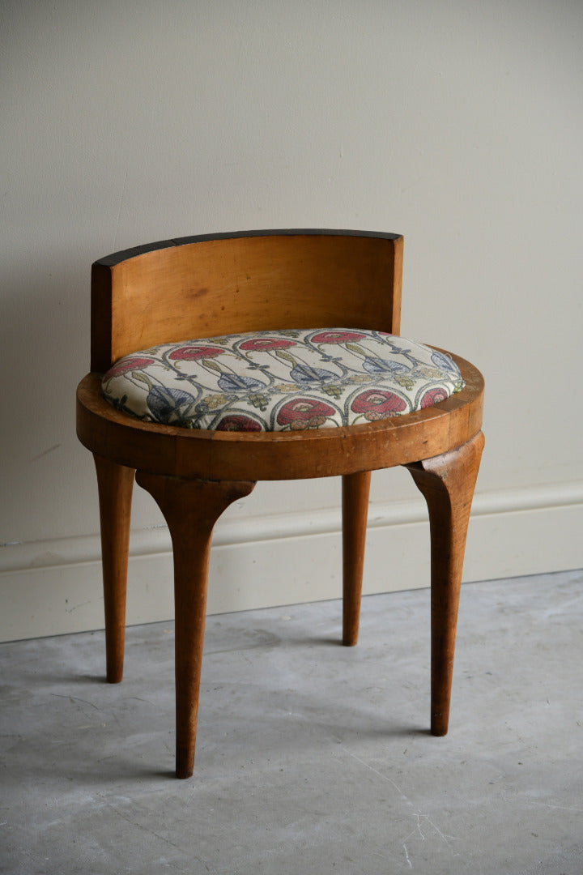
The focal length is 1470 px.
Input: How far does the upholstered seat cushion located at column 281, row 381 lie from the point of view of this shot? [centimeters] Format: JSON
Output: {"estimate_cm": 163.8}
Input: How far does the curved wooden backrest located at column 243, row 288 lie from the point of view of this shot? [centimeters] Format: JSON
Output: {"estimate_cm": 185.9}
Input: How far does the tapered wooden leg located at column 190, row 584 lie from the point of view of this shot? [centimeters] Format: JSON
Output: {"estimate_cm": 162.8}
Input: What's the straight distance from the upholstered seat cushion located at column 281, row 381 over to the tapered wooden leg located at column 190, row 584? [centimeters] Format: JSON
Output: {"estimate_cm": 24.7}
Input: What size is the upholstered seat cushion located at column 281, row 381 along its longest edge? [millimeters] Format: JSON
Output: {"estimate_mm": 398}
